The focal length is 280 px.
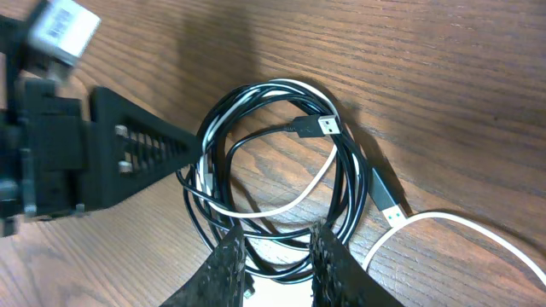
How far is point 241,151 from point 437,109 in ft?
0.474

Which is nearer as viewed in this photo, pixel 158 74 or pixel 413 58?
pixel 413 58

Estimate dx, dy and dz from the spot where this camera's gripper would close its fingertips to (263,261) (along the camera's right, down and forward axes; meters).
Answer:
(-0.005, 0.049, 0.116)

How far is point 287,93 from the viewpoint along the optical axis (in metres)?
0.211

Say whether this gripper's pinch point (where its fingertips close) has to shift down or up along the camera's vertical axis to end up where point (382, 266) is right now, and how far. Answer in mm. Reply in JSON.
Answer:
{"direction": "down", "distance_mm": 39}

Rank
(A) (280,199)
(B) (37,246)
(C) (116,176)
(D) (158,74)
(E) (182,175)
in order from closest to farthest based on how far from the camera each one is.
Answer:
(C) (116,176)
(A) (280,199)
(E) (182,175)
(D) (158,74)
(B) (37,246)

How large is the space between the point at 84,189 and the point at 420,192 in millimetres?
189

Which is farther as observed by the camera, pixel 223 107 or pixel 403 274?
pixel 223 107

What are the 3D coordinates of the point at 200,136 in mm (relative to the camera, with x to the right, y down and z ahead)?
(-58, -13, 230)

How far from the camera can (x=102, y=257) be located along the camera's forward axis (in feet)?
0.934

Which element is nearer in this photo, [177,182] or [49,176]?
[49,176]

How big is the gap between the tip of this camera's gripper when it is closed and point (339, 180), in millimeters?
108

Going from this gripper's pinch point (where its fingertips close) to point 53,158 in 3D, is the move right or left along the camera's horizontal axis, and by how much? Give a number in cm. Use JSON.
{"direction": "left", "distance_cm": 9.8}

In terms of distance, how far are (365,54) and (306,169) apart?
9.3 cm

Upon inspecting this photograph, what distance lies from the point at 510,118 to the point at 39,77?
0.291 metres

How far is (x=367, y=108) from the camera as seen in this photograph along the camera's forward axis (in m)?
0.193

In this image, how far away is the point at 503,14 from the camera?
16.6 cm

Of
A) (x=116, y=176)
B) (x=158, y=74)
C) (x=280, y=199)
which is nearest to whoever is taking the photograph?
(x=116, y=176)

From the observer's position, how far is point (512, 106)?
159mm

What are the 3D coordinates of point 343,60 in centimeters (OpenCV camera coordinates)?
(5.4, -6.8, 20.4)

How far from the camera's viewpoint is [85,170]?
134 mm

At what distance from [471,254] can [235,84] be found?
20.5 cm

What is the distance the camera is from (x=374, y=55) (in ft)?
0.640

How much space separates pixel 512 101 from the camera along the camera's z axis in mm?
160

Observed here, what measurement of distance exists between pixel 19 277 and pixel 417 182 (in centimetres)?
45.9

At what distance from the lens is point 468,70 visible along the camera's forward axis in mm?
170

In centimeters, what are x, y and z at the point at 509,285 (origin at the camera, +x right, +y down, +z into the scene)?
(13.1, 7.3, 15.0)
